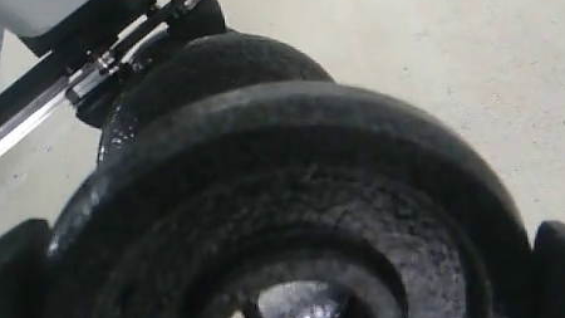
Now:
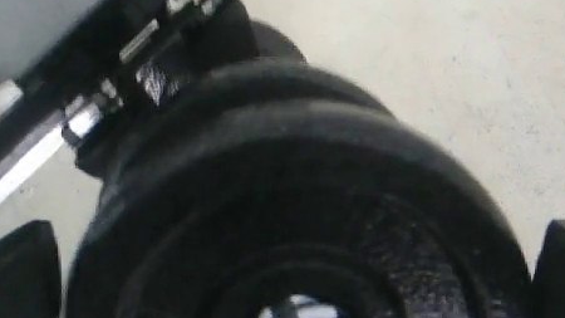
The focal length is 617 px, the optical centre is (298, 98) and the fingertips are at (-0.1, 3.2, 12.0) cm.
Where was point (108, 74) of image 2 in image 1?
[108, 48]
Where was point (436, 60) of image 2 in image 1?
[389, 69]
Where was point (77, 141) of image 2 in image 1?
[77, 100]
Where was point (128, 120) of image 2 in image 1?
[121, 82]
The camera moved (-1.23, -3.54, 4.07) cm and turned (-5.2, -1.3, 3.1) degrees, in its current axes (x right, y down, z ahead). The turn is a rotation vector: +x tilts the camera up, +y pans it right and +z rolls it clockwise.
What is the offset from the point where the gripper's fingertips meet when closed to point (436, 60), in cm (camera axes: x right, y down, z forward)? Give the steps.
In image 1: (389, 69)
Lens distortion: small
Corrected for the turn = (389, 69) rotated by (5.2, 1.3, -3.1) degrees = (401, 7)
Disparity in y = 7 - 60 = -53 px
Pixels from centre = 7 - 98 = -91 px
Depth = (focal length * move down - pixels from centre * move ahead) / disparity = (617 * (-3.54) - (-91) * 4.07) / (-53) = (-2184.18 - (-370.37)) / (-53) = -1813.81 / (-53) = 34.2 cm
Right of the camera = (x - centre x) * depth / focal length = (436 - 298) * 34.2 / 617 = 7.6 cm
Down from the camera = (y - centre y) * depth / focal length = (60 - 98) * 34.2 / 617 = -2.1 cm
Offset = (right, down, depth) - fingertips = (7.6, -2.1, 34.2) - (-0.1, 3.2, 12.0) = (7.7, -5.3, 22.2) cm
If I closed now, would that point be between the fingertips? no
